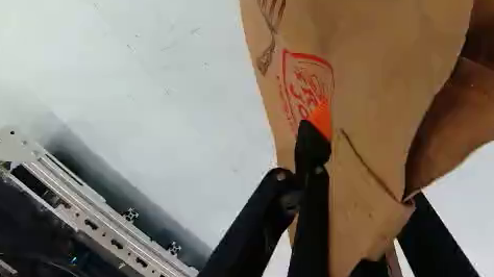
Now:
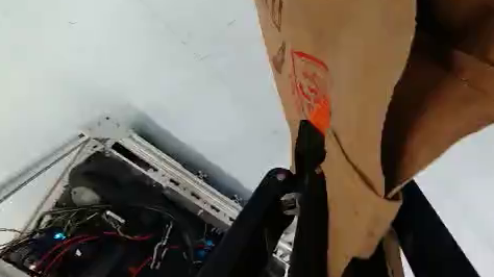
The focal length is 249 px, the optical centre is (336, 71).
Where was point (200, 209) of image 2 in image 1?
[122, 262]
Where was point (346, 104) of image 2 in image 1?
moved
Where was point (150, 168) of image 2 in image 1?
[60, 203]
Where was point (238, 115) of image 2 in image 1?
[189, 144]
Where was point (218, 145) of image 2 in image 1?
[159, 177]
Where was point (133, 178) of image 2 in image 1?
[35, 216]
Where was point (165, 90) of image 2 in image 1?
[97, 102]
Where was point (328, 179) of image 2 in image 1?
on the gripper
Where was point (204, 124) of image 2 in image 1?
[145, 150]
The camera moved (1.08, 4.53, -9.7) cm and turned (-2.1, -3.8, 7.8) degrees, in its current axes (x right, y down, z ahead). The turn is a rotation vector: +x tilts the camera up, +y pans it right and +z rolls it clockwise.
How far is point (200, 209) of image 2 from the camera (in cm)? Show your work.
Same point in image 1: (122, 262)
Lens distortion: too large to triangulate
Depth ≈ 50.9 cm
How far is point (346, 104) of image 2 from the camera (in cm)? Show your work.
Same point in image 1: it moved, so can't triangulate
Depth ≈ 8.9 cm
